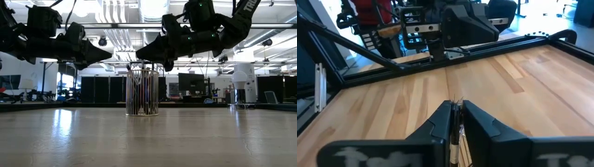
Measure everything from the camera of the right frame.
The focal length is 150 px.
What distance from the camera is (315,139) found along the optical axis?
0.336m

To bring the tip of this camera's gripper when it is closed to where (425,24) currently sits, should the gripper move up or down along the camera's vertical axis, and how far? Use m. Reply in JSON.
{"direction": "up", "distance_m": 0.099}

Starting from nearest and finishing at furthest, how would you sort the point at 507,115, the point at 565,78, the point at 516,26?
1. the point at 507,115
2. the point at 565,78
3. the point at 516,26

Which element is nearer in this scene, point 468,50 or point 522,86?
point 522,86

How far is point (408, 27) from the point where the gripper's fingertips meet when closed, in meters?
0.147

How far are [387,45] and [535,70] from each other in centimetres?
146.2

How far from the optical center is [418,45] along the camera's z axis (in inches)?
9.05

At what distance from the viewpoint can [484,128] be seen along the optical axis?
0.220ft

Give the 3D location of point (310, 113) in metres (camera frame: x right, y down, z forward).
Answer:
(-0.384, 0.090, 0.428)

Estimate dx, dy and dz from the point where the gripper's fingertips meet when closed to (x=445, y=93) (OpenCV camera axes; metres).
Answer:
(-0.008, 0.010, 0.272)

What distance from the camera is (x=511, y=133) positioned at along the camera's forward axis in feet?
0.204

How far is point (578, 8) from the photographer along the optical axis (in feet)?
8.461

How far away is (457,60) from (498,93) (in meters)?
0.201

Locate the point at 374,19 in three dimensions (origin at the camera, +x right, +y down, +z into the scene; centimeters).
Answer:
(-72.2, -64.3, 153.7)

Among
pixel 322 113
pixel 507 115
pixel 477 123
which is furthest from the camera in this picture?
pixel 322 113

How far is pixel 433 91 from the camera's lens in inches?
15.74

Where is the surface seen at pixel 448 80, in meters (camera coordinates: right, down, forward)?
(0.011, -0.004, 0.429)

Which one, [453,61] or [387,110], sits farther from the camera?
[453,61]

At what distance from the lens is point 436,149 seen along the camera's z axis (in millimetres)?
37

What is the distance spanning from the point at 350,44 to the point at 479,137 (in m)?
0.498

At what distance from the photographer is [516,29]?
297.7 cm

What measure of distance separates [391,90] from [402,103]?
0.088 metres

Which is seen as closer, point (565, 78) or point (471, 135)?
point (471, 135)

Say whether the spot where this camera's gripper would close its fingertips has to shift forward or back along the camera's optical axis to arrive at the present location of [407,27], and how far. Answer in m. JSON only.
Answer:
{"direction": "forward", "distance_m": 0.096}

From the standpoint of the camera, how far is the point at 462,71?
457 mm

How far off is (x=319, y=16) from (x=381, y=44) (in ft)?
7.297

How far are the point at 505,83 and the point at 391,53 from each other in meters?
1.461
